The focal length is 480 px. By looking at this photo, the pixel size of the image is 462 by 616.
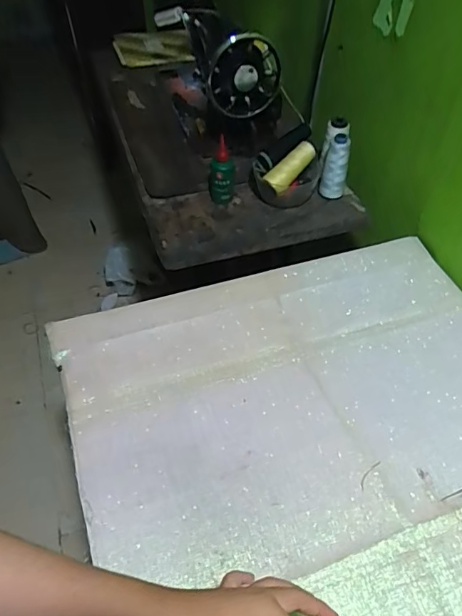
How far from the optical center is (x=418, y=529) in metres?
0.502

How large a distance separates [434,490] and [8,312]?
1.533 metres

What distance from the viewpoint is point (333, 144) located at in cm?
82.5

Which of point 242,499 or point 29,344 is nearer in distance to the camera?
point 242,499

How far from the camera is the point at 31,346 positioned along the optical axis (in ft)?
5.292

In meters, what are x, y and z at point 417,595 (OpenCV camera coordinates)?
(0.188, 0.290, 0.460)

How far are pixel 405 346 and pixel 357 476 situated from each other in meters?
0.211

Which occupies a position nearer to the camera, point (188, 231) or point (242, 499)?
point (242, 499)

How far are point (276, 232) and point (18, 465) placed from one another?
980mm

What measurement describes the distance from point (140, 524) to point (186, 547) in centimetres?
5.7

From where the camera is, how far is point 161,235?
0.837 meters

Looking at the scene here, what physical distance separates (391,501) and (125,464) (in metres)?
0.310

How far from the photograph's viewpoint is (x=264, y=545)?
496 mm

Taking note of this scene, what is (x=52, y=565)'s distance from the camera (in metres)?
0.327

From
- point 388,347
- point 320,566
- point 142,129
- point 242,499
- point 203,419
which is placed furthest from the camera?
point 142,129

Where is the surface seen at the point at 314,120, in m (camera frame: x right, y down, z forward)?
(0.165, -0.368, 0.969)

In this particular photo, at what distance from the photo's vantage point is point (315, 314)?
707 millimetres

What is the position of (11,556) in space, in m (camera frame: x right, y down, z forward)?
(-0.152, 0.172, 0.326)

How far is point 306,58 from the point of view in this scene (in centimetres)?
102.9

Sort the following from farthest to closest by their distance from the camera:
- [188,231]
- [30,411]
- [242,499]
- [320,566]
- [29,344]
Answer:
[29,344] → [30,411] → [188,231] → [242,499] → [320,566]

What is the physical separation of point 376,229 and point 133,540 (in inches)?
24.95

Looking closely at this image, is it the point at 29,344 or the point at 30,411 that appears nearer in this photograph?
the point at 30,411

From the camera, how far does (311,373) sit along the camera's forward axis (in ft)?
2.119
